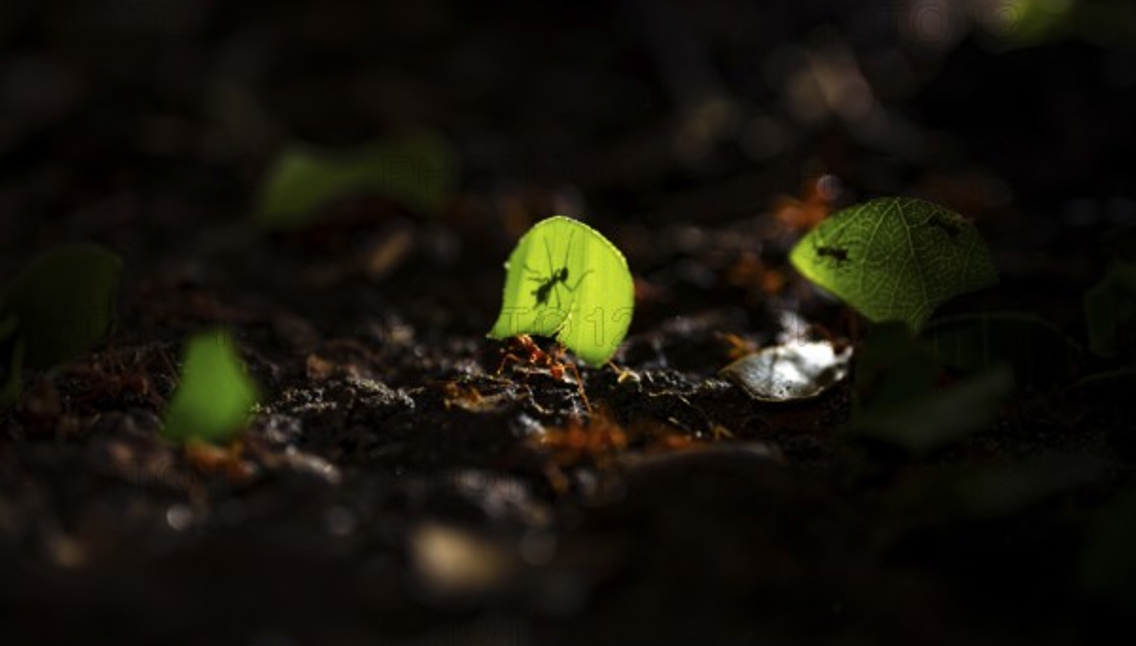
**Question:** From end to end, how long is the cut leaf piece located at [896, 258] (inches)? Just the number.
**Answer:** 0.7

**Question:** What's your best estimate of how long the blurred green leaf located at [355, 177] is (inches)? Just the number.
**Answer:** 0.9

